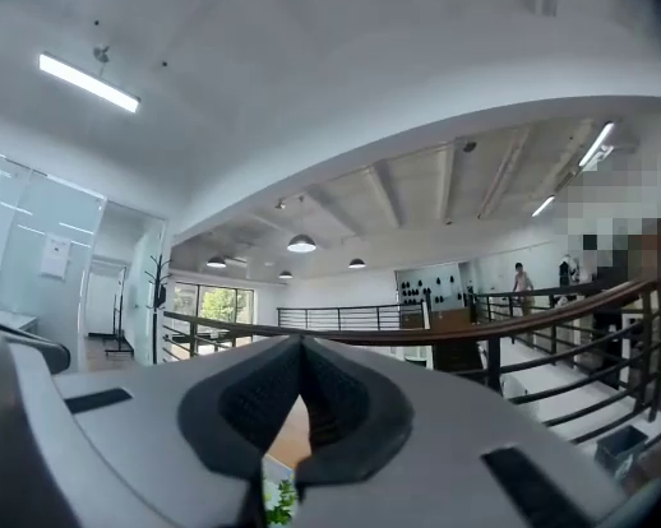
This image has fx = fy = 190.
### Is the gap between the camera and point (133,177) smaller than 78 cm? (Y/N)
N

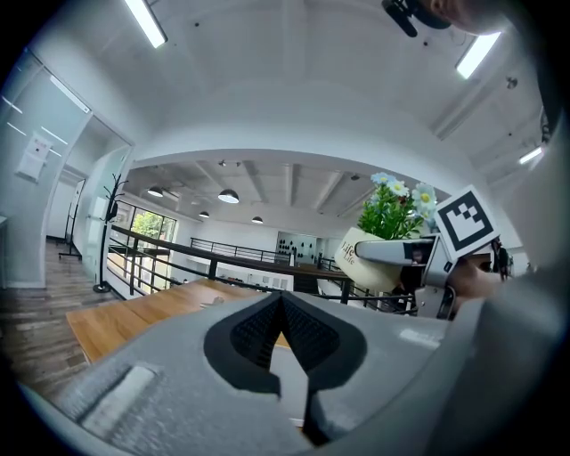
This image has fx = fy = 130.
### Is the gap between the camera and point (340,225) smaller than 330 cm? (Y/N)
N

